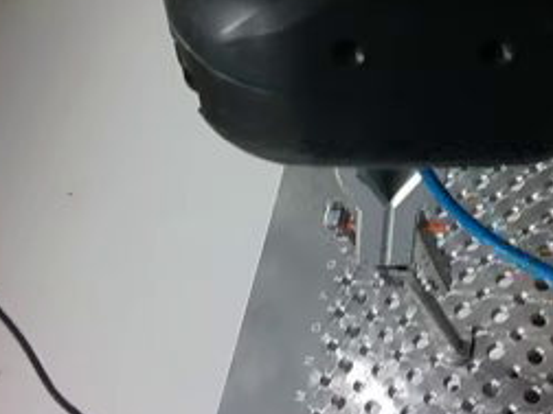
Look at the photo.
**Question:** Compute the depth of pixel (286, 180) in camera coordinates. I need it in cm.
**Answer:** 44.3 centimeters

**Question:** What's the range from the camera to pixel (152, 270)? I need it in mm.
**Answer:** 1359 millimeters

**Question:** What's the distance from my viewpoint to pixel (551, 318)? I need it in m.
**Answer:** 0.334 meters

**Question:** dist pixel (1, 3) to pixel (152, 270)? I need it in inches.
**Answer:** 42.2 inches

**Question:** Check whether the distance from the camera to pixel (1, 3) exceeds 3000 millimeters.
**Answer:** No

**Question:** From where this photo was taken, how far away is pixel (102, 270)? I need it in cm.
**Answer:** 139.4 centimeters

